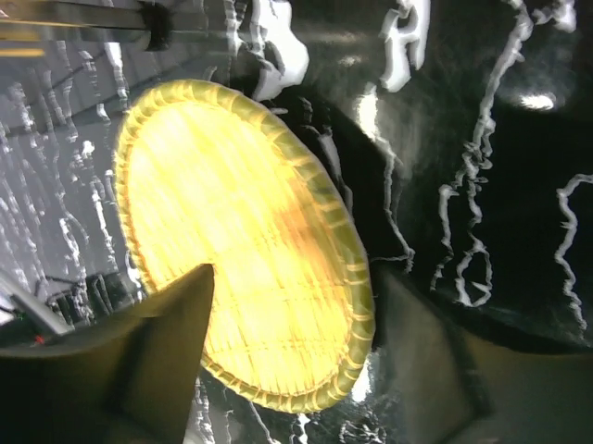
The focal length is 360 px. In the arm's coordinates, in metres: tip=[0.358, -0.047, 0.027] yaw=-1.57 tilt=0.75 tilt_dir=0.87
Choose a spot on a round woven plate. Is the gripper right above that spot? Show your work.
Round woven plate: at (219, 187)
Where the gripper would land: (309, 263)
Gap right in the image ≈ -0.055 m
Gap up in the image ≈ 0.024 m
Image right, in the arm's axes = (cos(yaw), sin(yaw)) = (cos(-1.57), sin(-1.57)) = (0.001, -1.000)
Image up, in the arm's axes = (-sin(yaw), cos(yaw)) = (1.000, 0.001)
Move = gap right · image right + gap up · image up = -0.055 · (0.001, -1.000) + 0.024 · (1.000, 0.001) = (0.024, 0.055) m
Goal = tip + move = (0.358, -0.047) + (0.024, 0.055) = (0.382, 0.008) m
Length of the move = √(0.024² + 0.055²) = 0.060 m
Lined up (within 0.02 m)? 0.060 ≥ 0.02, so no
